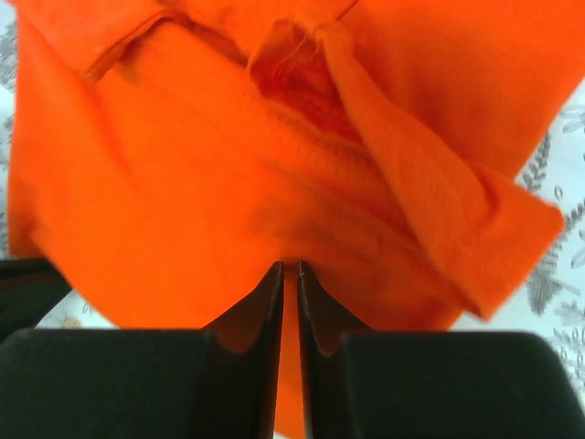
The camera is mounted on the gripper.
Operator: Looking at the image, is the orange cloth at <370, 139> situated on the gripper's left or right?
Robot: Right
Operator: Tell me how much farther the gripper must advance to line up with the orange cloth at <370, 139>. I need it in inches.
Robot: 0.4 inches
